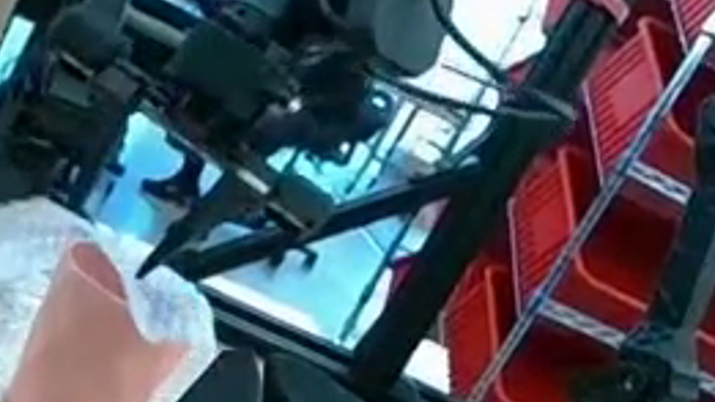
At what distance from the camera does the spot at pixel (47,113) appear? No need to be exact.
Roughly 0.67m
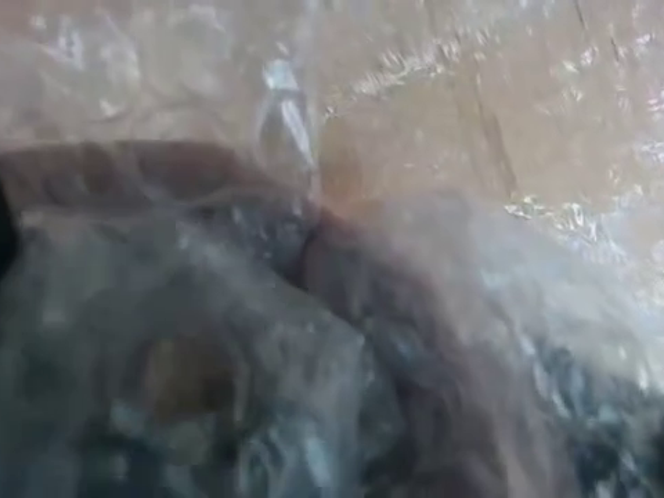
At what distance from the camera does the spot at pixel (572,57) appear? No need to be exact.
Roughly 0.14m
